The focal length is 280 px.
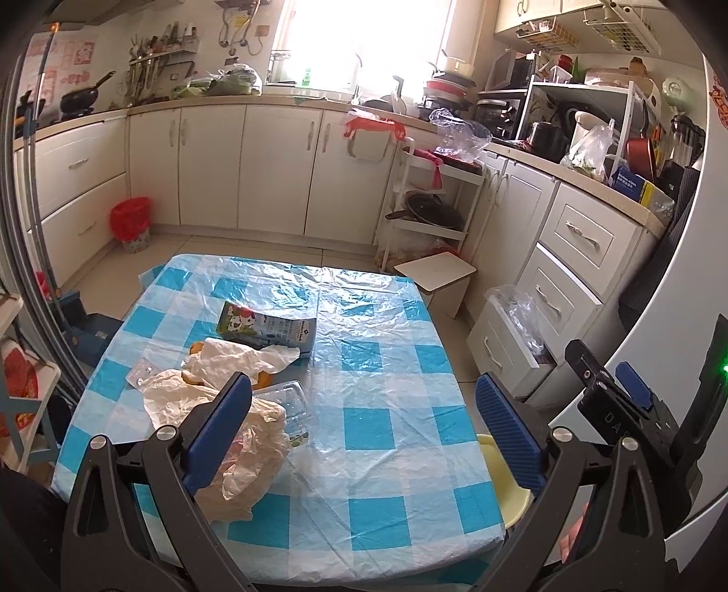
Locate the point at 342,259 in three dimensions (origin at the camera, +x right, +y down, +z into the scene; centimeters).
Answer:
(-10.3, -19.2, 146.5)

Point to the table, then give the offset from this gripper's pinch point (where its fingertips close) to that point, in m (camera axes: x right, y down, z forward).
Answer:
(387, 364), offset (0.035, 0.060, 0.246)

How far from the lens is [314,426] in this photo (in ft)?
0.921

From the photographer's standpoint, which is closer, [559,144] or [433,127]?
[559,144]

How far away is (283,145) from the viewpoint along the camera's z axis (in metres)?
1.145

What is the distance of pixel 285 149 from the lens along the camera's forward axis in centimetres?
116.1

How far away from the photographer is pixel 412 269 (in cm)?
98.7

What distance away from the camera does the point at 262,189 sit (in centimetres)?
126.6

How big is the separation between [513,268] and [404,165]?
1.950 ft

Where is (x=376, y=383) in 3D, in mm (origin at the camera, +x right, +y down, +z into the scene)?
(19, 113, 348)

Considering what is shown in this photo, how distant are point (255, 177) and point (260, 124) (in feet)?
0.900

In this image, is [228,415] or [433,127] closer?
[228,415]

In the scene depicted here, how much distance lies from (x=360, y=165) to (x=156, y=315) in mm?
1141

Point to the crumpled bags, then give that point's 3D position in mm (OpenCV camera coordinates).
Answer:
(258, 449), at (-80, 119, 183)

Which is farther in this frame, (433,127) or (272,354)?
(433,127)

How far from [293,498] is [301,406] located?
0.311ft

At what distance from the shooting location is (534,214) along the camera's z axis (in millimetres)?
779

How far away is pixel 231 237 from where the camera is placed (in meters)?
1.406

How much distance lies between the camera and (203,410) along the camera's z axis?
0.261 ft
